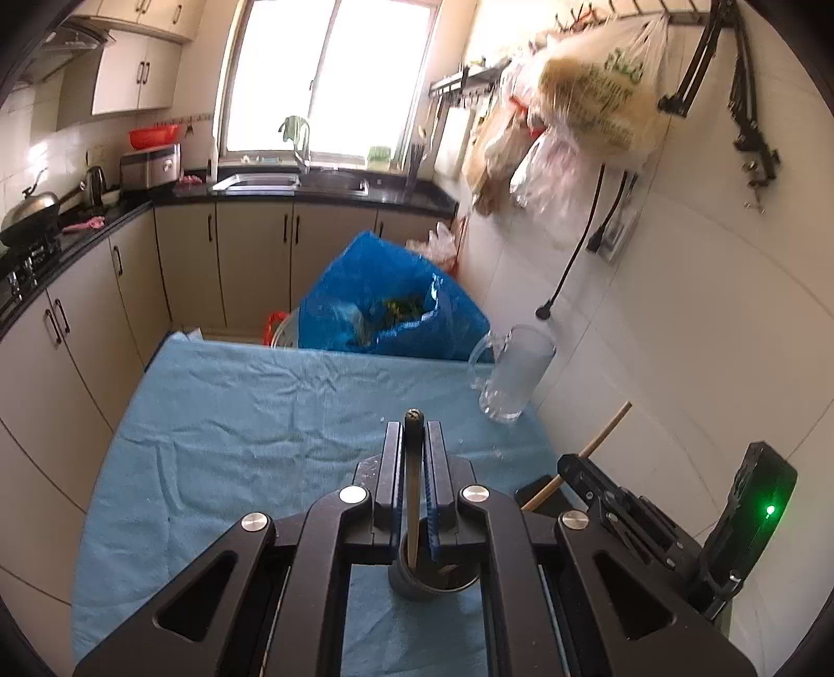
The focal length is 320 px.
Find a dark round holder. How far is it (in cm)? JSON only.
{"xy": [424, 584], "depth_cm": 22.0}
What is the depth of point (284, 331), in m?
0.840
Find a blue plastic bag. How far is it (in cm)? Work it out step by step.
Pixel: (343, 311)
Endpoints: (312, 288), (472, 301)
Size in pixels = √((472 - 312)² + (301 - 288)²) = 161 px
Physical size ≈ 39.7 cm
Depth = focal length × physical size / size in pixels = 320 × 39.7 / 161 = 78.9 cm
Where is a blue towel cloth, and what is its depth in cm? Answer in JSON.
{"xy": [227, 431], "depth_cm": 38.6}
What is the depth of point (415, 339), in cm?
64.2
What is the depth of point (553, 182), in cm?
55.1
